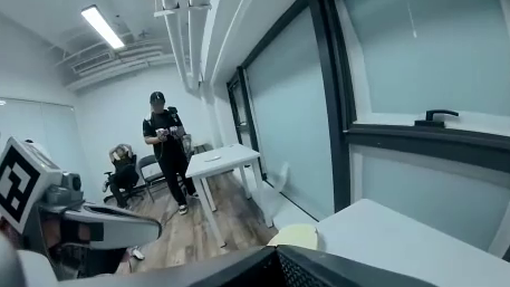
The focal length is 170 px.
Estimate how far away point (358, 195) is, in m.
0.988
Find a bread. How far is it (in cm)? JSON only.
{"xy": [295, 235], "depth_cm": 41.0}
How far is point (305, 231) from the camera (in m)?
0.414
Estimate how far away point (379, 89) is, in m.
0.663
